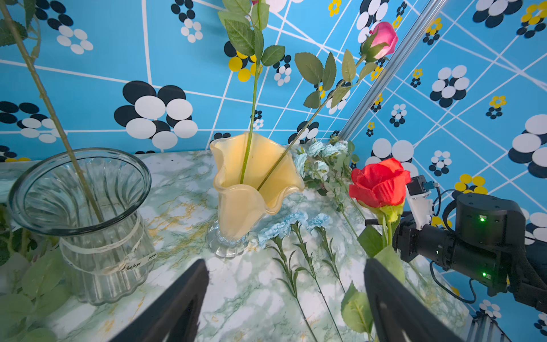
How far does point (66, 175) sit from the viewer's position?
19.9cm

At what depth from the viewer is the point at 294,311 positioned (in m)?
0.385

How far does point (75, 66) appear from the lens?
31.9cm

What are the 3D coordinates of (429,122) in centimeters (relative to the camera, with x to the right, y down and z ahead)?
(51.6, -12.5, 67.2)

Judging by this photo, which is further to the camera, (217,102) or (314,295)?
(217,102)

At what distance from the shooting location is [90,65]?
0.327 m

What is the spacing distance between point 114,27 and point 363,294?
0.493 meters

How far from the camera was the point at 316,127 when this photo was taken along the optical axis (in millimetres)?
800

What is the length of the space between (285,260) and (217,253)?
5.87 inches

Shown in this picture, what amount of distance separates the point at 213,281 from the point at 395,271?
321mm

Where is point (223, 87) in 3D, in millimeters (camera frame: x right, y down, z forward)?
(-147, -171, 476)

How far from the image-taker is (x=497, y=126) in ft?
1.793

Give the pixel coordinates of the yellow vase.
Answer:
(251, 183)

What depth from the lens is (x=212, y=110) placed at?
505 mm

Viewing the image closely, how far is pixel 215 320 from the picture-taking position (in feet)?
1.070

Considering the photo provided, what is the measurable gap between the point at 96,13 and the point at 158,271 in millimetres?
401

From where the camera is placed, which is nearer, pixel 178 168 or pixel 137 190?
pixel 137 190

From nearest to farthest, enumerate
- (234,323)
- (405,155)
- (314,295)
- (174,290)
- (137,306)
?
1. (174,290)
2. (137,306)
3. (234,323)
4. (314,295)
5. (405,155)
